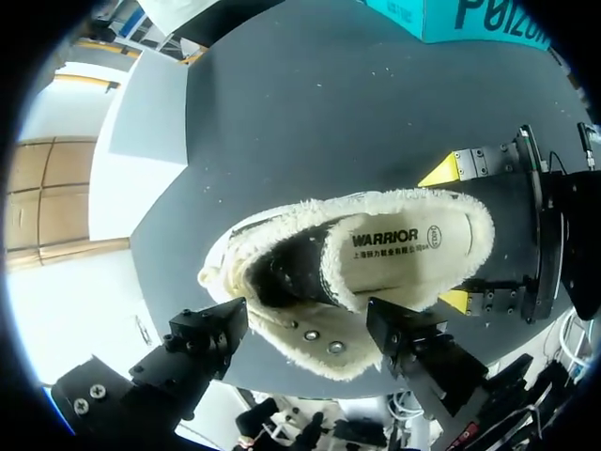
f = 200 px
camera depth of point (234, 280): 12 cm.
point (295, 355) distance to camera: 9 cm.
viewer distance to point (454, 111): 13 cm.
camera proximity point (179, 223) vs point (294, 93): Point (294, 93).
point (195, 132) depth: 25 cm.
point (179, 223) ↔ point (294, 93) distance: 25 cm.
